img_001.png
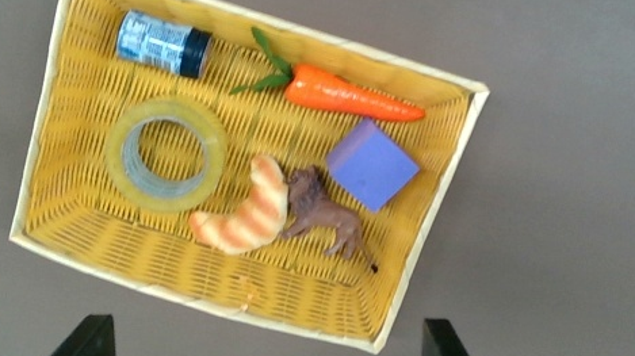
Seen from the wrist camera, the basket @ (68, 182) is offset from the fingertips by 23.5 cm to the left.
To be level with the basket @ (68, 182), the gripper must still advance 38.1 cm.
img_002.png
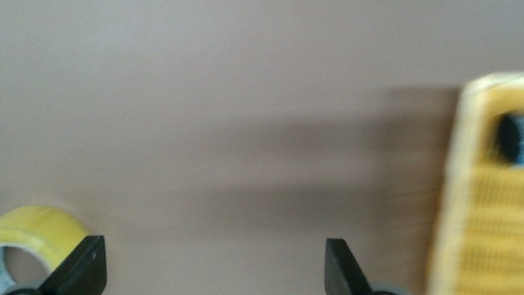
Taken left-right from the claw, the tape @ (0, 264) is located 22.6 cm to the left.
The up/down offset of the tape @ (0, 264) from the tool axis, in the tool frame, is 11.3 cm down.
